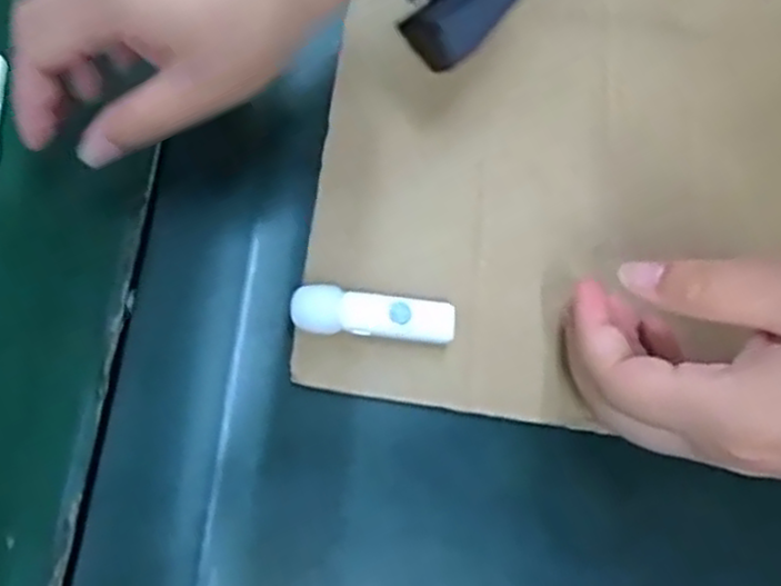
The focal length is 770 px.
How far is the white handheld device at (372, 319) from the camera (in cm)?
31.9
